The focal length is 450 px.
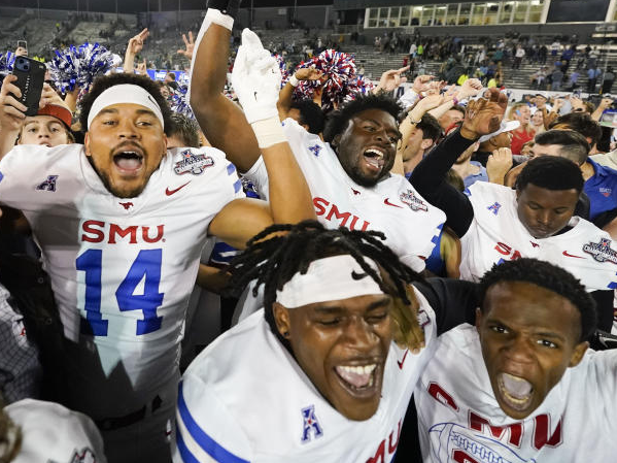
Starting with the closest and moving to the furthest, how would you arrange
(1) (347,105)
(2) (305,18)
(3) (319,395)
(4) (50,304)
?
(3) (319,395), (4) (50,304), (1) (347,105), (2) (305,18)

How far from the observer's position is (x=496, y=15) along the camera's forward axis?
34.5 meters

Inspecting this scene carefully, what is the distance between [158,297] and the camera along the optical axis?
2.36 meters

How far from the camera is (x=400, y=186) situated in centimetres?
306

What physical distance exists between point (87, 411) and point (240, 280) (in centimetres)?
127

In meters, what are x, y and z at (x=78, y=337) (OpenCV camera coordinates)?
(-1.17, 0.54, 2.42)

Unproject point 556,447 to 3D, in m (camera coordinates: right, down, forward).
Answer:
(0.92, 0.80, 1.62)

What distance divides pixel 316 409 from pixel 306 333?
24 centimetres

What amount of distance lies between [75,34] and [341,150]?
1977 inches

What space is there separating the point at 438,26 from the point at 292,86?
37703mm

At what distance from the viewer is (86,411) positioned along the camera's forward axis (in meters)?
2.41

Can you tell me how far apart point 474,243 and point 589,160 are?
240cm

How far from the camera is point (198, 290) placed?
3387 millimetres

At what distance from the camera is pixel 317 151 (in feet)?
10.0

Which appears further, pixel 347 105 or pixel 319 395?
pixel 347 105

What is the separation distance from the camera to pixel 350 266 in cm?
155

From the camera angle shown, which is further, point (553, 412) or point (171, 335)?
point (171, 335)

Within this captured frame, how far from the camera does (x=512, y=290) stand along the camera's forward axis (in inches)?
65.7

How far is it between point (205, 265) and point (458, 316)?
1.83 m

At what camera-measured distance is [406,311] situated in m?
1.72

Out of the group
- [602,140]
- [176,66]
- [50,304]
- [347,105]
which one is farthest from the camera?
[176,66]

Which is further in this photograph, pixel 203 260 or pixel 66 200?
pixel 203 260

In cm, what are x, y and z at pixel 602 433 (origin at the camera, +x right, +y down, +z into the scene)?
(106, 73, 157)
